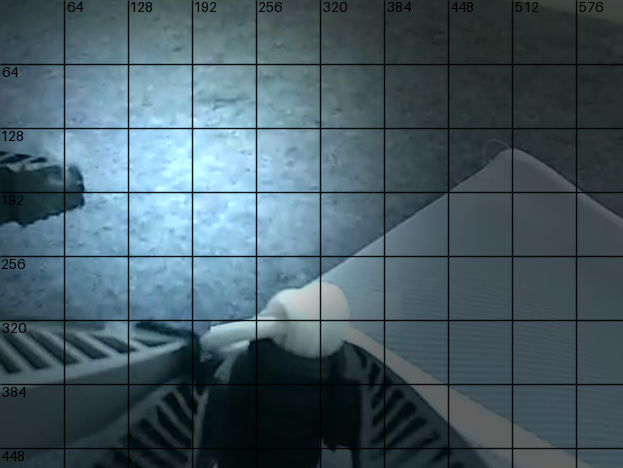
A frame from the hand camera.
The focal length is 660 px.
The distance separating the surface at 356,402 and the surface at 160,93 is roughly 353 mm.
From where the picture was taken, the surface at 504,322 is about 292 mm away.
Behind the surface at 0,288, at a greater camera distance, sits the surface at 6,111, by 100 mm.
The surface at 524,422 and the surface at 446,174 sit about 145 mm from each other.
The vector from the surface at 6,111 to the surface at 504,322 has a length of 332 mm.
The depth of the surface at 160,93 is 430 mm.
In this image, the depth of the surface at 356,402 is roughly 115 mm.
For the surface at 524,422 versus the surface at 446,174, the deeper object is the surface at 446,174.
